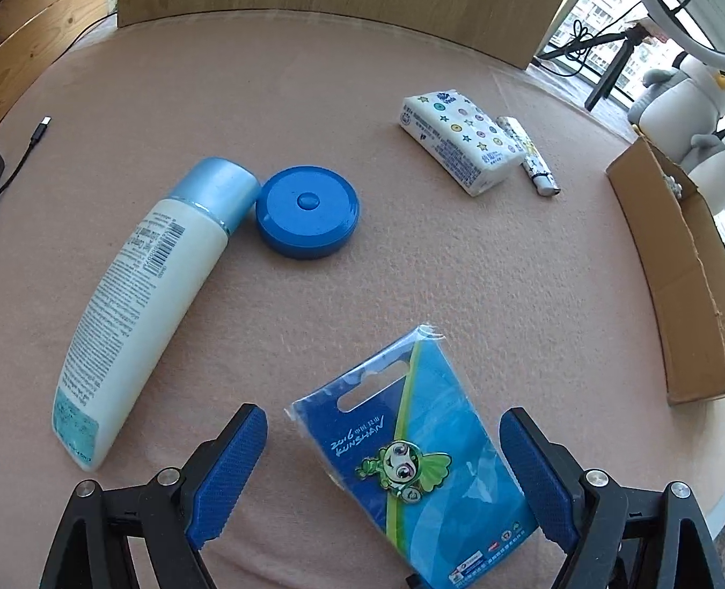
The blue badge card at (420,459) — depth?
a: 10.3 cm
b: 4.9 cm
a
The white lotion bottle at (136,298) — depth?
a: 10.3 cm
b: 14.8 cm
a
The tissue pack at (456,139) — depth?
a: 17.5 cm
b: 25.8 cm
a
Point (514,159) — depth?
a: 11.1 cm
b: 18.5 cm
b
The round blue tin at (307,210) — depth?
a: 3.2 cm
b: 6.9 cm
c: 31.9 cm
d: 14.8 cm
d
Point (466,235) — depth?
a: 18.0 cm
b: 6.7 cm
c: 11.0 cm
a
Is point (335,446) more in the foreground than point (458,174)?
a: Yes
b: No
a
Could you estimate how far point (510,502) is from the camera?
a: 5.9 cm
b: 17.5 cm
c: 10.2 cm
c
